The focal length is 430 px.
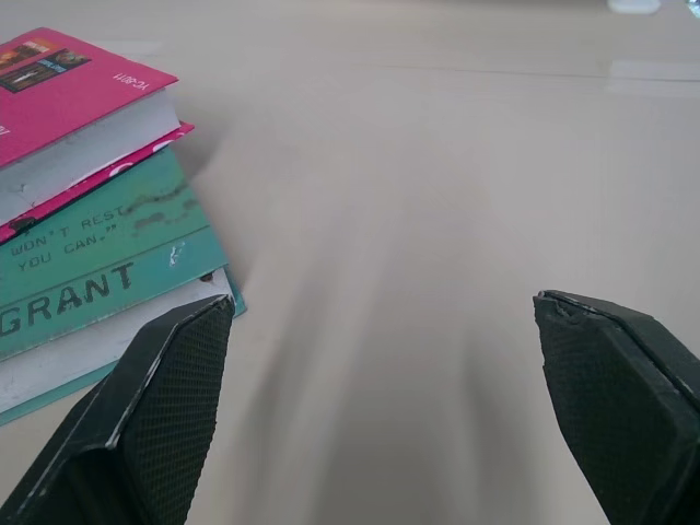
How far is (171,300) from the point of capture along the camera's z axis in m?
0.177

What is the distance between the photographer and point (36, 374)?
16.5 cm

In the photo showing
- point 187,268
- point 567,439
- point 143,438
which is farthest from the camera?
point 187,268

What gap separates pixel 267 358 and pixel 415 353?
0.056 m

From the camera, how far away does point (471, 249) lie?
0.640 feet

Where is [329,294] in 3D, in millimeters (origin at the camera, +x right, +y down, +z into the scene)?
(-6, 13, 184)

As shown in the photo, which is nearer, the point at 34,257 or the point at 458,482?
the point at 458,482

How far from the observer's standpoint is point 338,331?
6.74 inches

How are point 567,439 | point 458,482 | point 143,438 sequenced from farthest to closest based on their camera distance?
point 458,482 → point 567,439 → point 143,438

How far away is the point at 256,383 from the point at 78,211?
0.422ft

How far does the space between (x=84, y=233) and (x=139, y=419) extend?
6.57 inches

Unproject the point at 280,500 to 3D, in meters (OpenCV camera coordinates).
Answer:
(-0.019, 0.072, 0.130)

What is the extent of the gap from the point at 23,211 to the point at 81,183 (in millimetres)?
28

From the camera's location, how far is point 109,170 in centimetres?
21.8

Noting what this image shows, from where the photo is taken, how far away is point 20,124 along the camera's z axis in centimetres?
20.8

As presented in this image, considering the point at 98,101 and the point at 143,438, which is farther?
the point at 98,101

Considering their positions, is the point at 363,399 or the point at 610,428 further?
the point at 363,399

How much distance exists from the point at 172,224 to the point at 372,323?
0.102 metres

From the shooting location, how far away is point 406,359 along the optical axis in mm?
160

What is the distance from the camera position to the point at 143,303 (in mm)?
171

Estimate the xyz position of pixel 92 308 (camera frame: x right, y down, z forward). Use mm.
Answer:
(-98, 18, 166)

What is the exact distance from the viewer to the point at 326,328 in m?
0.173

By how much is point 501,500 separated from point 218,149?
0.233 m
